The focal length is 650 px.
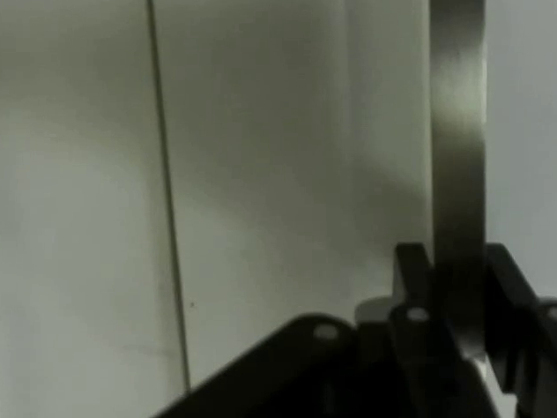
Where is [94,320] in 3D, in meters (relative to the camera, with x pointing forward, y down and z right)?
(0.205, 0.035, -0.056)

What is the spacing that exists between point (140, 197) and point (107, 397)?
67 millimetres

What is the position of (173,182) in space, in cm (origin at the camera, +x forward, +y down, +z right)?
(18.9, -0.7, -3.0)

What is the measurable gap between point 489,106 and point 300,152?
0.170ft

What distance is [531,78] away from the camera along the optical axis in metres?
0.158

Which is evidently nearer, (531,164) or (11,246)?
(531,164)

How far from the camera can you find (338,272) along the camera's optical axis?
0.603ft

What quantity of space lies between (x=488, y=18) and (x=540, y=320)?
0.079 m

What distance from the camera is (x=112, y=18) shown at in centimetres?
18.5

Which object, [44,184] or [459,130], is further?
[44,184]

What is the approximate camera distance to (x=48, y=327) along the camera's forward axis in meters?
0.210

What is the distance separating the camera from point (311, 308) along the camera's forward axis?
0.188m

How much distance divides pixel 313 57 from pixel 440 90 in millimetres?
46

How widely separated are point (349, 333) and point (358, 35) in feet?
0.279

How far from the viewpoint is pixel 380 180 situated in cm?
17.5

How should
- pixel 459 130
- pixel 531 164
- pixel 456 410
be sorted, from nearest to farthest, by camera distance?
pixel 456 410
pixel 459 130
pixel 531 164

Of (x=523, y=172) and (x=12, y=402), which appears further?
(x=12, y=402)

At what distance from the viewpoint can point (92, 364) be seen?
0.683ft

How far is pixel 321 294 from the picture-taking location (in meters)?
0.187

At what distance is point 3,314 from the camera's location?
213mm

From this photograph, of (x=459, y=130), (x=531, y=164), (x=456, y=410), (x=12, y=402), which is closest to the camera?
(x=456, y=410)

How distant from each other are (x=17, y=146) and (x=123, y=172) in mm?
35

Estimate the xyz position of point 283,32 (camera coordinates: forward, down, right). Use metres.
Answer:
(0.173, -0.047, 0.002)
